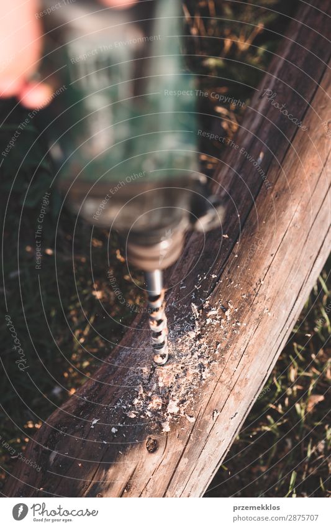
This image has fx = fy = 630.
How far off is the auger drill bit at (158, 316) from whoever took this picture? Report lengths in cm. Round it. roughly 61 centimetres
